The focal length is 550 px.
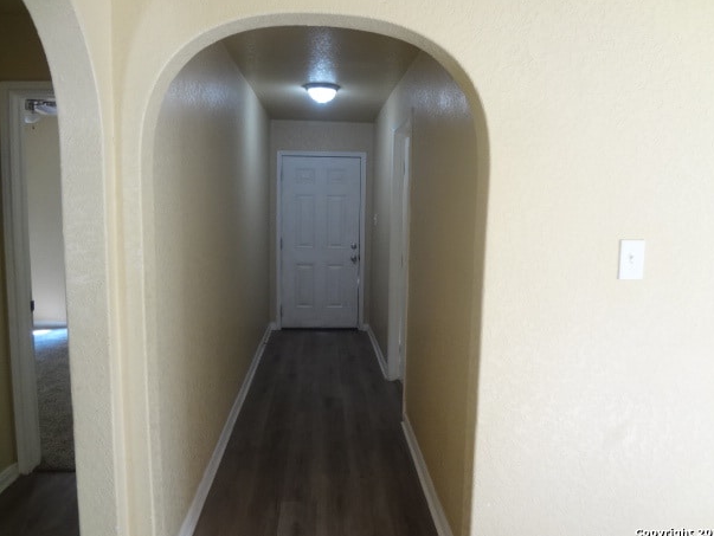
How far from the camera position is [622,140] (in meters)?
1.64

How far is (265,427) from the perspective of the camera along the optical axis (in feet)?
11.2

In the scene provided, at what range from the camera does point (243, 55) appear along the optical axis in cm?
320

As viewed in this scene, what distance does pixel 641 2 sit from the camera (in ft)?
5.23

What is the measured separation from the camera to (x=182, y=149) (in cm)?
219

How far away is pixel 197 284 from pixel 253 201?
7.00ft

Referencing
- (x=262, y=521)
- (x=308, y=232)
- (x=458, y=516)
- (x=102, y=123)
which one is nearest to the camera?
(x=102, y=123)

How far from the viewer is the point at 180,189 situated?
2169mm

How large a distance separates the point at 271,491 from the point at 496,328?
1.60 meters

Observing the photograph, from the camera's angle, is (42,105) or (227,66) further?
(42,105)

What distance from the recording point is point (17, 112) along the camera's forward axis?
259cm

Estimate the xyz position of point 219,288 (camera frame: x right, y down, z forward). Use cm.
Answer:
(-75, 11, 302)

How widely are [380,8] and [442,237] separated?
108cm

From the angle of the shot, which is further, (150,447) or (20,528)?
(20,528)

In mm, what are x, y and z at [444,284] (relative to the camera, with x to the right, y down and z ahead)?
(368, 70, 2325)

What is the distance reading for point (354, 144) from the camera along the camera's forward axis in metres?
5.80

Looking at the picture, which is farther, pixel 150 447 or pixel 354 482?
pixel 354 482

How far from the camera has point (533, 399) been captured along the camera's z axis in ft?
5.64

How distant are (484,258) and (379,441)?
1.94 metres

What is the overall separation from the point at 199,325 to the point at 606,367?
1.69 metres

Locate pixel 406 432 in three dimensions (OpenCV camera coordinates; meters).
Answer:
(0.30, 0.99, 3.33)

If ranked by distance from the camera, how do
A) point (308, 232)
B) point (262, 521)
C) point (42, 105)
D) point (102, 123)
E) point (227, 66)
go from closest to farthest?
point (102, 123), point (262, 521), point (227, 66), point (42, 105), point (308, 232)

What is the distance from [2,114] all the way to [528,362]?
2.55 metres
